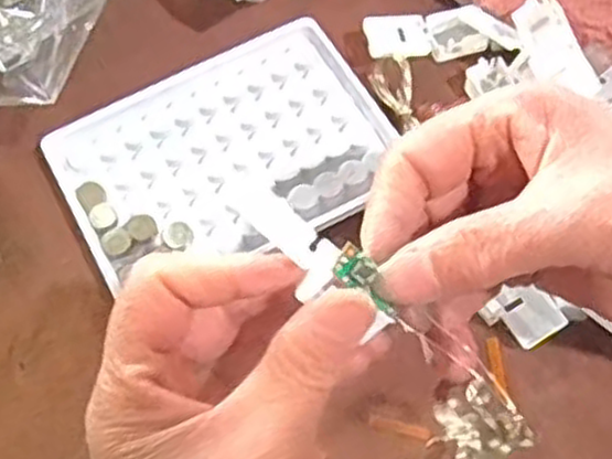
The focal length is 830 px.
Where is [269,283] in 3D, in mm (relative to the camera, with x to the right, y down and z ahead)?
(-10, 14, 223)

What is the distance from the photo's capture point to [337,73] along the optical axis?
0.359m

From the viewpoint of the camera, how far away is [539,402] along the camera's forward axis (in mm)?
302

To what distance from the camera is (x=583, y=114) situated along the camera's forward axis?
0.762ft

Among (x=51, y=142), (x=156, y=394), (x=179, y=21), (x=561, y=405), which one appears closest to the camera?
(x=156, y=394)

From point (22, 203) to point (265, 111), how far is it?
0.109 meters

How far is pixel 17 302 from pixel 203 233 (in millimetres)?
79

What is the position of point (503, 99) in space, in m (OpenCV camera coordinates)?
(0.056, -0.036, 0.236)

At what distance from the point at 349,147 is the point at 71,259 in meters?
0.122

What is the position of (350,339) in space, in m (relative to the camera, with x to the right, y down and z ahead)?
(0.011, 0.029, 0.216)

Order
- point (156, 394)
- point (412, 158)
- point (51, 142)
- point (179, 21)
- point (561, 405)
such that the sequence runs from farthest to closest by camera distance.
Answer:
point (179, 21) → point (51, 142) → point (561, 405) → point (412, 158) → point (156, 394)

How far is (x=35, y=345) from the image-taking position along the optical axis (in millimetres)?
319

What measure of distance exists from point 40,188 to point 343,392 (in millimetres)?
154

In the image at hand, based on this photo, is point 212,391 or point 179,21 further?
point 179,21

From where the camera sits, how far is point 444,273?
22.0 cm

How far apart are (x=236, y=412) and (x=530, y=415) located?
5.20 inches

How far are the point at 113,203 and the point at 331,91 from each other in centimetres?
10.4

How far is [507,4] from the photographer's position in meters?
0.362

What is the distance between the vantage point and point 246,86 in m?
0.359

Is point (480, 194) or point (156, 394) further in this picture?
point (480, 194)

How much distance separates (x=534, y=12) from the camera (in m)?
0.352

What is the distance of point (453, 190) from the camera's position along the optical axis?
25.1 cm
